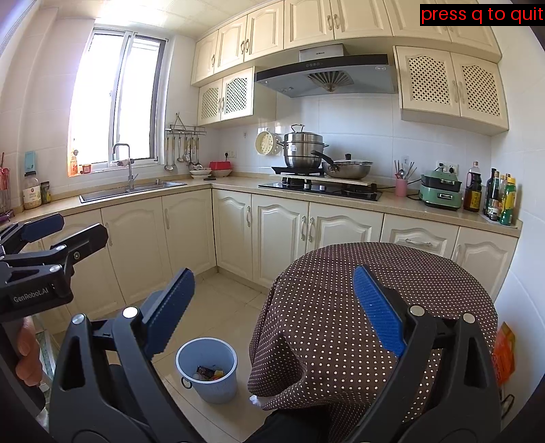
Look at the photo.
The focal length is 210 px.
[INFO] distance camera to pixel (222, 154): 221.0 cm
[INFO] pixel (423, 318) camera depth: 6.5 cm
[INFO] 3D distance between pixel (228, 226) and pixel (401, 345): 150.6 cm
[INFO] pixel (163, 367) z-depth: 72.7 cm
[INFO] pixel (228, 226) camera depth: 151.7 cm
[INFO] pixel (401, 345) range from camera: 6.2 cm
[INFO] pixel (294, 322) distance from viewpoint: 32.2 cm
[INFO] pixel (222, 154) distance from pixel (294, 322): 213.5 cm
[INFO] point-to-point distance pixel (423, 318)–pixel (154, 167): 196.2 cm
